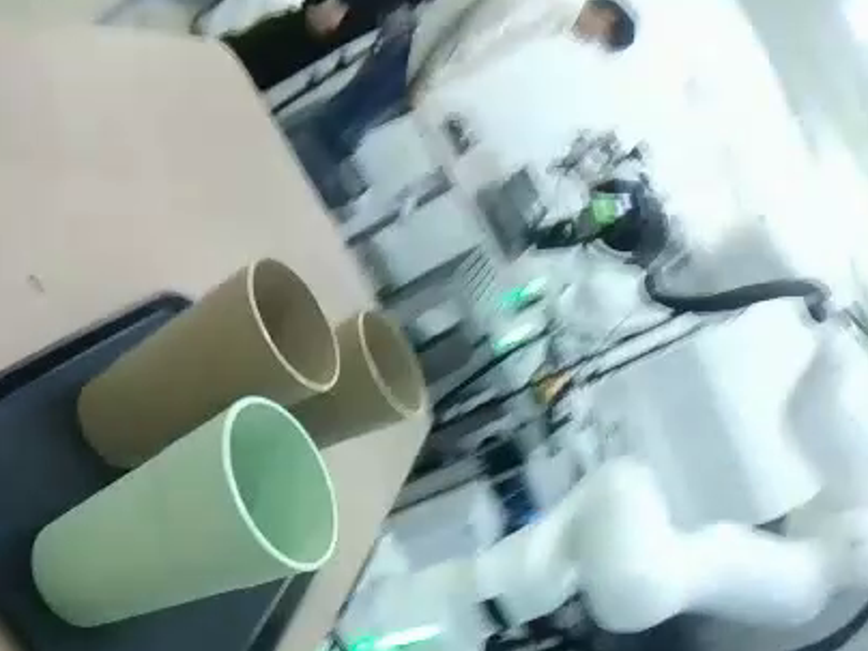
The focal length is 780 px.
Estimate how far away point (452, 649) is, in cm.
90.1
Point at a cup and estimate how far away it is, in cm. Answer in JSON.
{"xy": [228, 508], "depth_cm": 32.0}
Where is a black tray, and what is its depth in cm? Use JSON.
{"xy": [13, 463], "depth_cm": 40.2}
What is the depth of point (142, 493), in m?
0.342
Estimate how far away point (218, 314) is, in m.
0.410
